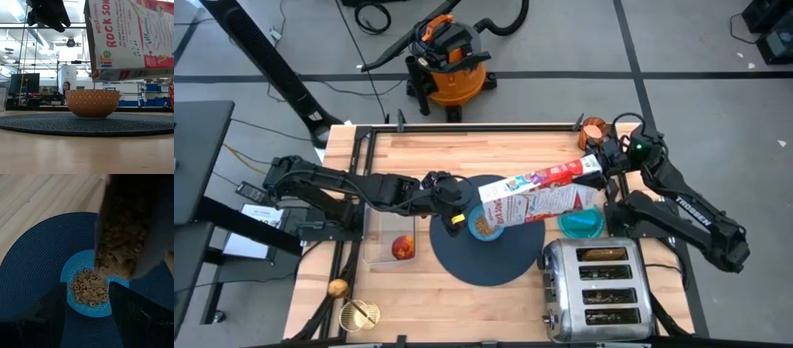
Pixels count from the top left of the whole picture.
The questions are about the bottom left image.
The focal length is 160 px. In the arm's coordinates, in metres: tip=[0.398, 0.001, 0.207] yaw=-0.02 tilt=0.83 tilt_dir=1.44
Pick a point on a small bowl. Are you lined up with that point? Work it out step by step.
Small bowl: pixel (90, 290)
Spot straight below the gripper: (68, 323)
Gap right in the image ~ 0.034 m
Gap up in the image ~ 0.049 m
Image right, in the arm's axes = (cos(yaw), sin(yaw)) = (cos(-0.02), sin(-0.02)) = (1.000, -0.020)
Image up, in the arm's axes = (-sin(yaw), cos(yaw)) = (0.020, 1.000)
Move = gap right * image right + gap up * image up = 0.034 * (1.000, -0.020) + 0.049 * (0.020, 1.000) = (0.035, 0.048) m
Target = tip + move = (0.398, 0.001) + (0.035, 0.048) = (0.433, 0.049) m
Length of the move = sqrt(0.035**2 + 0.048**2) = 0.059 m
Lined up (within 0.02 m)? 0.059 >= 0.02, so no
